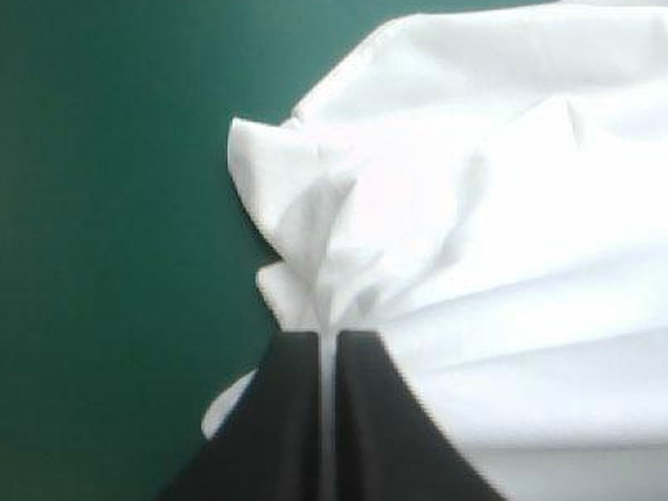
> In this picture, how far from the camera is the spot at (465, 465)?
8.4cm
> In this picture, how far from the camera is the spot at (177, 220)?
35.5cm
> What distance separates the spot at (159, 447) from the spot at (223, 389)?
3.2cm
> Relative to the camera, is the spot at (223, 389) nearer than the spot at (258, 498)?
No
